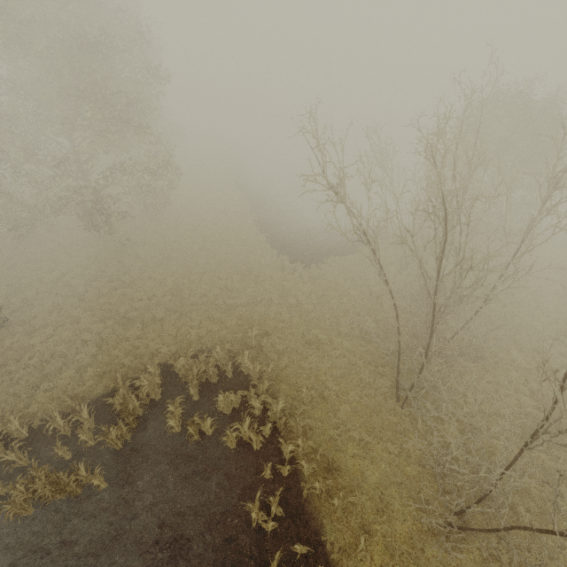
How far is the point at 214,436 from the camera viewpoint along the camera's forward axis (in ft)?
40.1

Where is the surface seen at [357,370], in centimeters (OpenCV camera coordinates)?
(378, 446, 1449)

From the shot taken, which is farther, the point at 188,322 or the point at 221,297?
the point at 221,297

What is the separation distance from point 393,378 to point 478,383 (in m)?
4.00

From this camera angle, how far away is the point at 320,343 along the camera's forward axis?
1553cm

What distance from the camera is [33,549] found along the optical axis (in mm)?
9398

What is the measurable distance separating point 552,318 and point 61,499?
1048 inches

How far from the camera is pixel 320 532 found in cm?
977

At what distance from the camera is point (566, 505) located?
401 inches

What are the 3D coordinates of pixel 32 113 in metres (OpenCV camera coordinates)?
(-18.12, -12.24, 20.45)

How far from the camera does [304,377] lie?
14.4 meters

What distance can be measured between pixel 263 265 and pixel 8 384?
15609 millimetres

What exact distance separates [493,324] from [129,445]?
20.1 m

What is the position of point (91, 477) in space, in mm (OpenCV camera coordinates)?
(-6734, 6796, 9953)

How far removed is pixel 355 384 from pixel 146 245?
19495 mm

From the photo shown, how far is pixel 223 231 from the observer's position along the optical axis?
2600 cm

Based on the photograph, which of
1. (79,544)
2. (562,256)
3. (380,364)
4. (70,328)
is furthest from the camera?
(562,256)

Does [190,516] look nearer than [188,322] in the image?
Yes

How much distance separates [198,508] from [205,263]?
51.1 feet

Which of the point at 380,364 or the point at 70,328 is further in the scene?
the point at 70,328

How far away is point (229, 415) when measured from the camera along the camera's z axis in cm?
1293

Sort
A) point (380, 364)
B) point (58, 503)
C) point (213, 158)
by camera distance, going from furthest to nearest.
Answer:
point (213, 158), point (380, 364), point (58, 503)

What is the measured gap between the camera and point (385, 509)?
9.98 m
